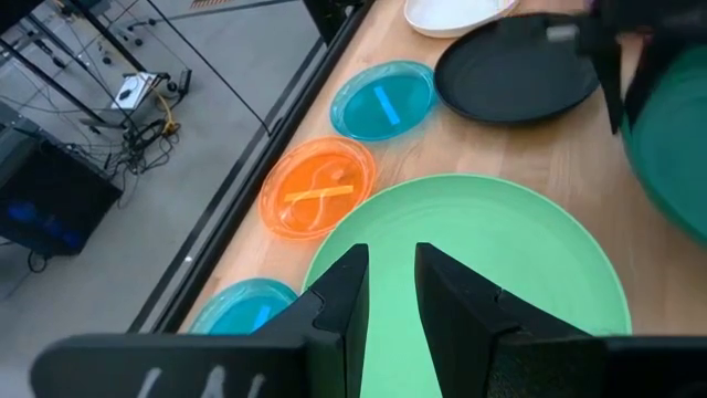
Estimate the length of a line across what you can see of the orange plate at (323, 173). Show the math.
True size ≈ 16.2 cm
Edges: (268, 228), (362, 143)
Size in the image = √((362 − 268)² + (228 − 143)²) = 127 px
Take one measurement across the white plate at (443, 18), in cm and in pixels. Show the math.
True size ≈ 15.4 cm
Edges: (405, 18), (498, 18)
Size in the image = 498 − 405 = 93 px
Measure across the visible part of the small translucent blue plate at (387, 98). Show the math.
True size ≈ 15.1 cm
Edges: (331, 119), (432, 85)
Size in the image = √((432 − 331)² + (119 − 85)²) = 107 px
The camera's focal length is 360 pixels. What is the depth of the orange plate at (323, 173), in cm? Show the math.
Distance from the camera = focal length × true size ÷ size in the image = 360 × 16.2 ÷ 127 = 45.9 cm
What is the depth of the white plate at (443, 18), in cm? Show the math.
Distance from the camera = focal length × true size ÷ size in the image = 360 × 15.4 ÷ 93 = 59.6 cm
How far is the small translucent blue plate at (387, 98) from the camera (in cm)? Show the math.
Distance from the camera = focal length × true size ÷ size in the image = 360 × 15.1 ÷ 107 = 50.8 cm
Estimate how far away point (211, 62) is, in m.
2.94
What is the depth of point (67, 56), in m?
3.06
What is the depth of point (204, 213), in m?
1.93
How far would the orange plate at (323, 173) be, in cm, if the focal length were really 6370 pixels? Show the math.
Distance from the camera = focal length × true size ÷ size in the image = 6370 × 16.2 ÷ 127 = 812.6 cm
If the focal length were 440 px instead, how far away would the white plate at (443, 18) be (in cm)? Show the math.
Distance from the camera = focal length × true size ÷ size in the image = 440 × 15.4 ÷ 93 = 72.9 cm
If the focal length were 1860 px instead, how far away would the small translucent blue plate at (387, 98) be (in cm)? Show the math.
Distance from the camera = focal length × true size ÷ size in the image = 1860 × 15.1 ÷ 107 = 262.5 cm
